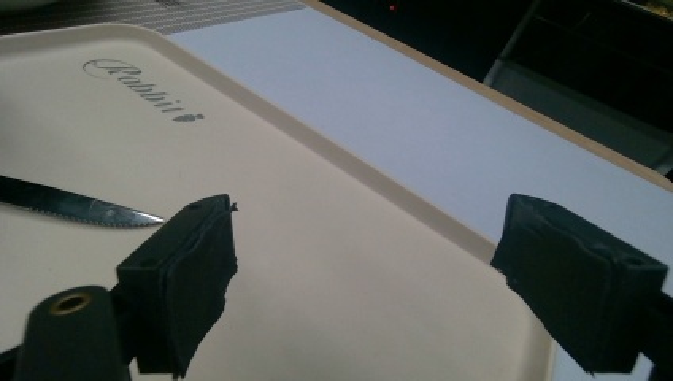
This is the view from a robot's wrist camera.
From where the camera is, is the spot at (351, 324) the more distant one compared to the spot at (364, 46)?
No
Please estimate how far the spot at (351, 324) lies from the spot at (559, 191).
24.2 cm
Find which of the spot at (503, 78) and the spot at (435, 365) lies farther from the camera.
The spot at (503, 78)
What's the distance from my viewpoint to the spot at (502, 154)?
31.8 cm
